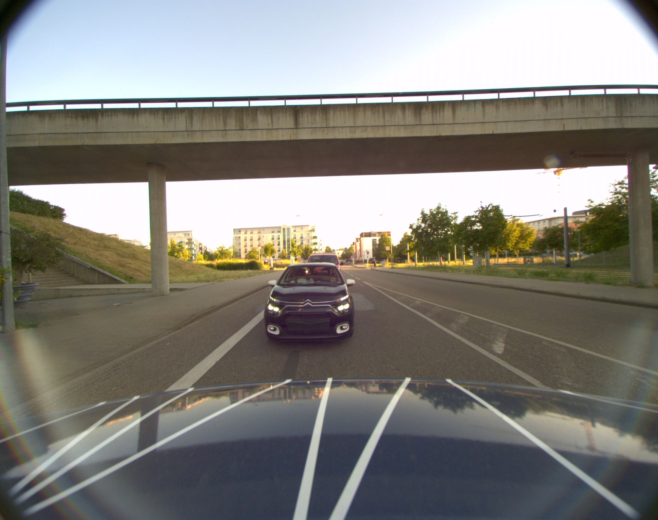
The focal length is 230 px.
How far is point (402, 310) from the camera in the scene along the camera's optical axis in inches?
285

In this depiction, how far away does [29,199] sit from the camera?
706 inches

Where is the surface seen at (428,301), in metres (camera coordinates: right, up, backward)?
(3.69, -1.48, -8.71)

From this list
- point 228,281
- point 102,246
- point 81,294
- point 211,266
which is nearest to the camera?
point 81,294

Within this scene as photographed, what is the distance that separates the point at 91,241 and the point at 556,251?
166ft

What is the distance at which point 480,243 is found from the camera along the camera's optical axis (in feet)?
66.6

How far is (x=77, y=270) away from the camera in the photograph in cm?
1437

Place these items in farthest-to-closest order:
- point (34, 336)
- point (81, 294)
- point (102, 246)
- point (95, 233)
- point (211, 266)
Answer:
point (211, 266) > point (95, 233) > point (102, 246) > point (81, 294) > point (34, 336)

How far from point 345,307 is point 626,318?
7.59 m

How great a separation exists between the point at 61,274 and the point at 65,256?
23.2 feet

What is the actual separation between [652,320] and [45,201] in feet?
116

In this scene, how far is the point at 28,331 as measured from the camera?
518 centimetres

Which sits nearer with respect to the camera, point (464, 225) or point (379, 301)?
point (379, 301)

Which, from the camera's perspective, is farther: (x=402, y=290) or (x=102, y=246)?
(x=102, y=246)

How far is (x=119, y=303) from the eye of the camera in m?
8.96

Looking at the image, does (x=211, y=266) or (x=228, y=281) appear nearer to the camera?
(x=228, y=281)

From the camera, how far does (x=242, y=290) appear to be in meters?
11.8

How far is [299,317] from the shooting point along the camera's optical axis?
3805mm

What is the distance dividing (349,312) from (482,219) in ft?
67.5

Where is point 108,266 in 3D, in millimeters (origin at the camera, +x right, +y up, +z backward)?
(-15377, -280, -15995)

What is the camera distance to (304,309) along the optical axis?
154 inches

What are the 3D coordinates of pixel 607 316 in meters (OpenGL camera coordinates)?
(7.56, -1.47, -6.30)

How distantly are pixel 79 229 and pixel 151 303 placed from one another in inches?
782
